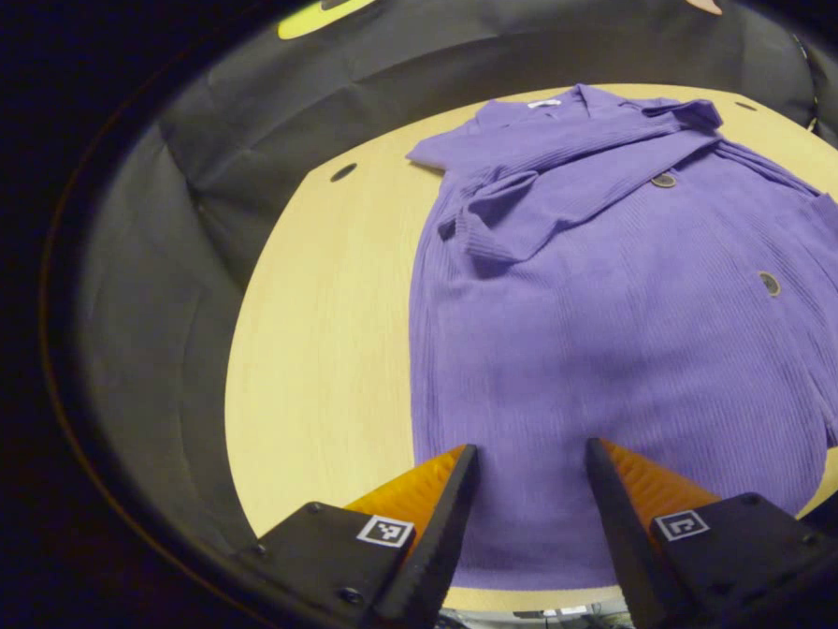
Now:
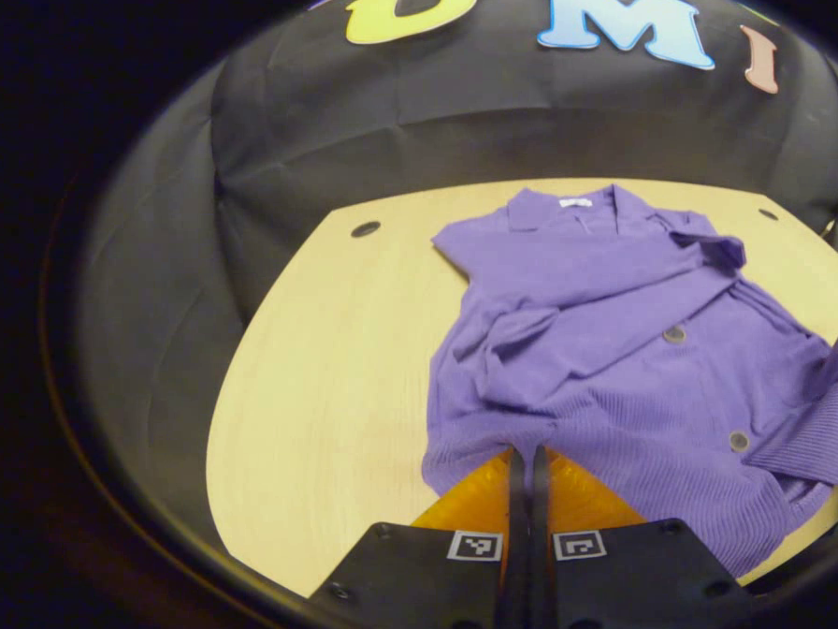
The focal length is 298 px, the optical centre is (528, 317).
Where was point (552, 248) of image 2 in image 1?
[524, 136]
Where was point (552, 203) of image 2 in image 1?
[521, 107]
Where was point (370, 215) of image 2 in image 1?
[346, 161]
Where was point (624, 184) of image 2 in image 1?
[590, 85]
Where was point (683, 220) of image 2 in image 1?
[654, 103]
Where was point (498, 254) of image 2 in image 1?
[472, 150]
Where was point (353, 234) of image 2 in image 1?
[332, 179]
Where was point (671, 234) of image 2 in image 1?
[643, 111]
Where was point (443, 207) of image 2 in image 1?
[415, 134]
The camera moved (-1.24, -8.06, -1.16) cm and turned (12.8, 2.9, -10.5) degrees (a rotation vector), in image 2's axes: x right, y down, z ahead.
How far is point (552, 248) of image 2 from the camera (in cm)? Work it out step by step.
Match in image 1: (524, 136)
Lens distortion: too large to triangulate
Depth by eye ≈ 37.5 cm
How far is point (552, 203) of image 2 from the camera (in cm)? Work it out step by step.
Match in image 1: (521, 107)
Lens distortion: too large to triangulate
Depth by eye ≈ 48.1 cm
